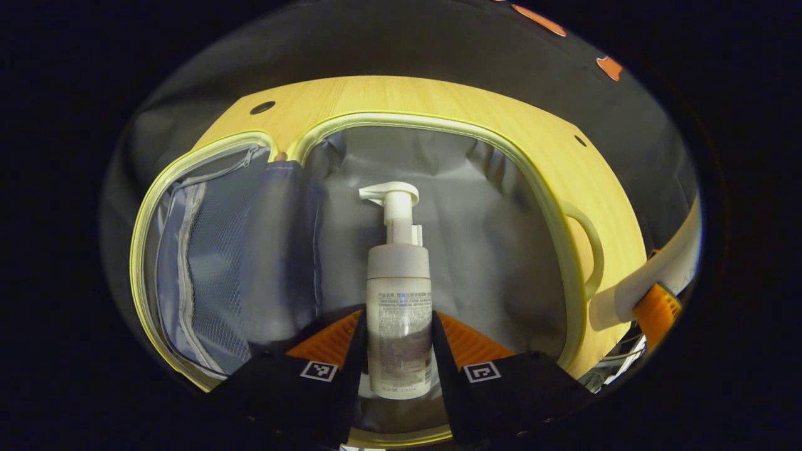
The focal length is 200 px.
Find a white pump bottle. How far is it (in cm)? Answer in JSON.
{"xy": [399, 282], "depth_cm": 12.0}
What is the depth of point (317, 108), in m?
0.27
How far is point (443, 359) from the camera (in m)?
0.08
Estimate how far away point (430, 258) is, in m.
0.18
